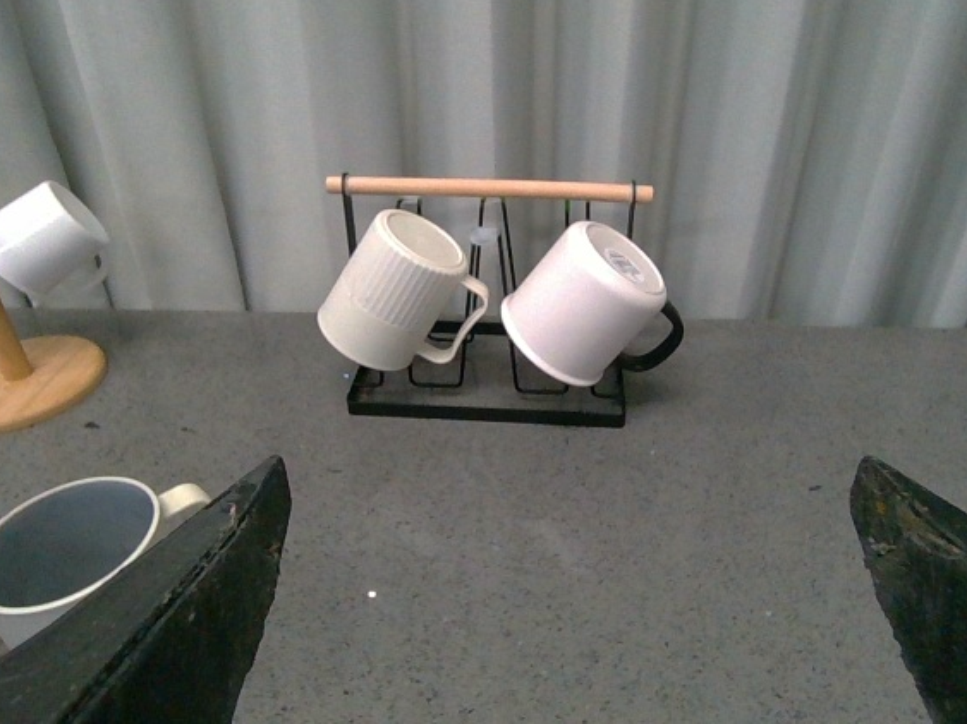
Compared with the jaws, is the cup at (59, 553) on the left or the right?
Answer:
left
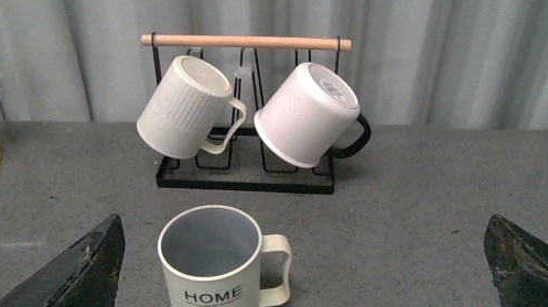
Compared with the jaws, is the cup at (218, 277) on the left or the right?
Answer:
left
